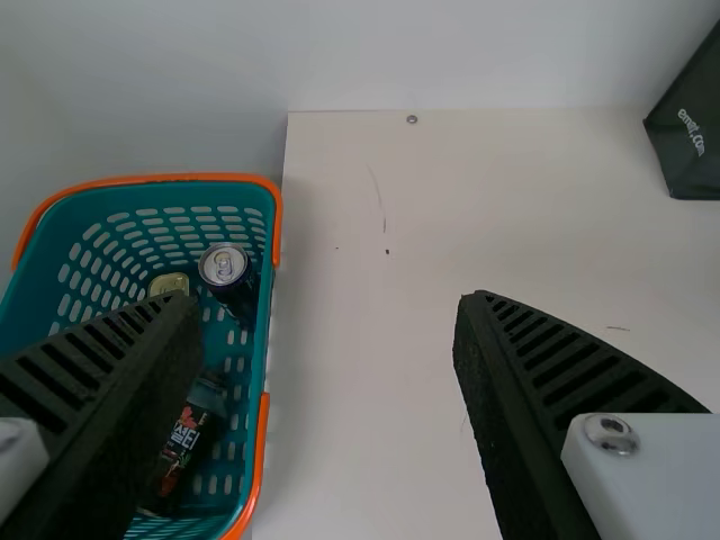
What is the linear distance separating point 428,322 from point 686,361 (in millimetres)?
262

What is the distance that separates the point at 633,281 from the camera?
0.481m

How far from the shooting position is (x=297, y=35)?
510 millimetres

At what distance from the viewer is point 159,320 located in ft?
0.340

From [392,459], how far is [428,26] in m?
0.470

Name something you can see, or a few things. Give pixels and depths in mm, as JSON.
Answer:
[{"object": "coffee bottle", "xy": [186, 444], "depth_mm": 481}]

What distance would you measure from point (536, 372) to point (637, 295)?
47.0 centimetres

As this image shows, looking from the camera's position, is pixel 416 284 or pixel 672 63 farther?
pixel 672 63

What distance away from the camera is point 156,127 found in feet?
2.040

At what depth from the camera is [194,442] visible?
48.4cm

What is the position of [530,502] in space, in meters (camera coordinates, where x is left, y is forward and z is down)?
(-0.027, 0.068, 0.037)

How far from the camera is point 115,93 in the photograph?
1.873ft

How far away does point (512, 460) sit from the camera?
0.248 ft

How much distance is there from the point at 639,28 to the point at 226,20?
0.481 m

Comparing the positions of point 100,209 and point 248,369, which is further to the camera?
point 248,369

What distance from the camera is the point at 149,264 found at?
0.617 meters

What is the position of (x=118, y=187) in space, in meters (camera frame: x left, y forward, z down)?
(0.280, 0.505, -0.088)

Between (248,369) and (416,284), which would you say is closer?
(416,284)
